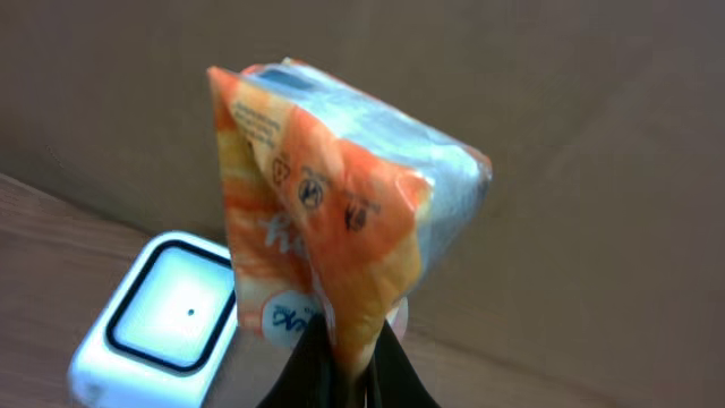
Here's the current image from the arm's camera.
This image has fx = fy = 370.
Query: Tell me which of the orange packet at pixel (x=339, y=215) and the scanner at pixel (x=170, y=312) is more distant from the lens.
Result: the scanner
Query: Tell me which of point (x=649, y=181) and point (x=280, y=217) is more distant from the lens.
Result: point (x=649, y=181)
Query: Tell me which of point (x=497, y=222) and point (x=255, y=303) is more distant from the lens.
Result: point (x=497, y=222)
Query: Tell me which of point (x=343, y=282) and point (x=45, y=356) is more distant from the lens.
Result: point (x=45, y=356)
